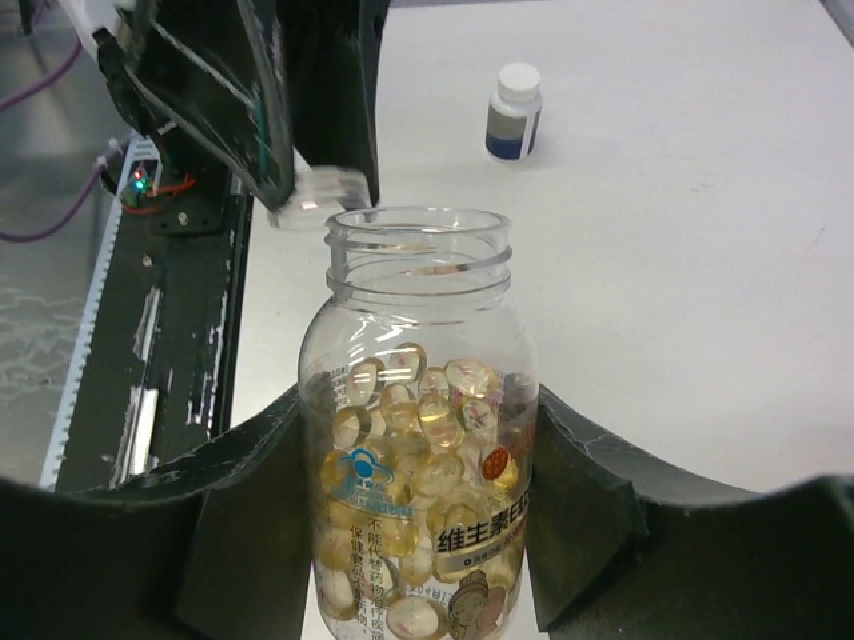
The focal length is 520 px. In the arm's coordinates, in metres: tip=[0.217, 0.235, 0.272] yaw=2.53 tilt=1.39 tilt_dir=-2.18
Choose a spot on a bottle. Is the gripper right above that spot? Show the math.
Bottle: pixel (517, 100)
Spot straight below the gripper: (420, 380)
Error right in the image ~ 0.087 m
Error up in the image ~ 0.350 m
Image right, in the arm's axes = (cos(yaw), sin(yaw)) = (cos(2.53), sin(2.53)) = (-0.819, 0.574)
Image up, in the arm's axes = (-sin(yaw), cos(yaw)) = (-0.574, -0.819)
Move = error right * image right + error up * image up = 0.087 * (-0.819, 0.574) + 0.350 * (-0.574, -0.819) = (-0.272, -0.237) m
New position = tip + move = (0.217, 0.235) + (-0.272, -0.237) = (-0.055, -0.002) m
Length of the move = sqrt((-0.272)**2 + (-0.237)**2) = 0.361 m
Lined up (within 0.02 m)? 0.361 >= 0.02, so no
